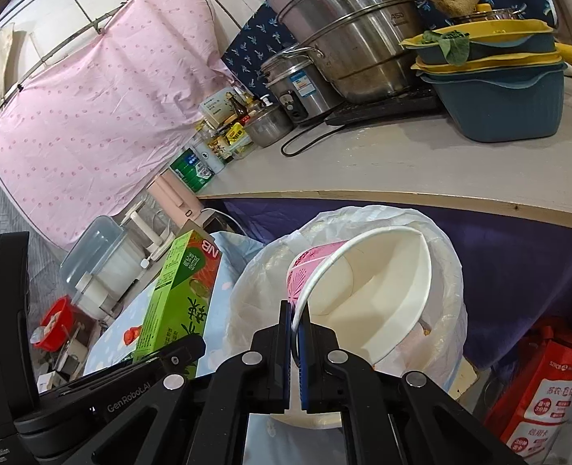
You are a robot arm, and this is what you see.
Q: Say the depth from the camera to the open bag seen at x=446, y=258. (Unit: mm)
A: 174
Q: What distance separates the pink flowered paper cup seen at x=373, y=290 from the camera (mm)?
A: 145
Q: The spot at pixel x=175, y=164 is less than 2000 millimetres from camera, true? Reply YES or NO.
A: YES
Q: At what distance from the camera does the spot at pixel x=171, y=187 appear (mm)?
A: 904
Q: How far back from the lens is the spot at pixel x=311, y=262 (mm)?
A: 131
